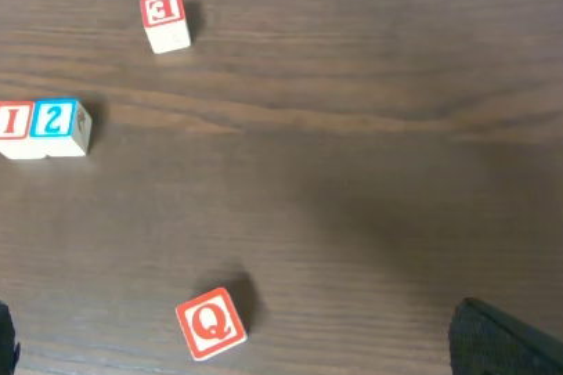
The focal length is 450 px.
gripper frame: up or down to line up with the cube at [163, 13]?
up
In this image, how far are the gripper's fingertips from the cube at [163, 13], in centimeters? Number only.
27.8
